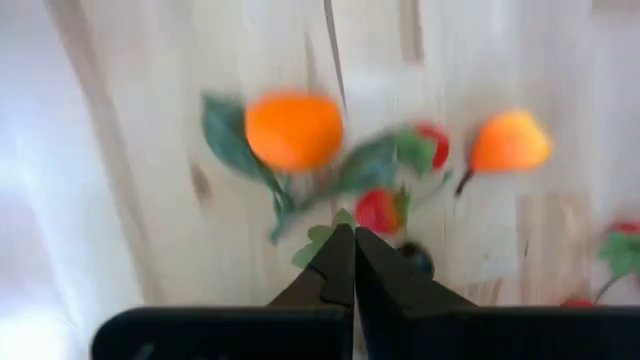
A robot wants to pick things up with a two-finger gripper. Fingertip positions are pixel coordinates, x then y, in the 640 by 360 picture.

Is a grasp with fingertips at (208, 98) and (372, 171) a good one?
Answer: Yes

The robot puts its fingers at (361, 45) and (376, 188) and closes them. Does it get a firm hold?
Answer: No

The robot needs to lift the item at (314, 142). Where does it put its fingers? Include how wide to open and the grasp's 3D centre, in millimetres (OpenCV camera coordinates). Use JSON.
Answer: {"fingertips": [[295, 75], [297, 188]], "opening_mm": 56, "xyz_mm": [-13, -24, 160]}

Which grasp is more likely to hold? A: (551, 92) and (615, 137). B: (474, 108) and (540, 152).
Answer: B

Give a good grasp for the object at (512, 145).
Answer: [[484, 192], [505, 91]]

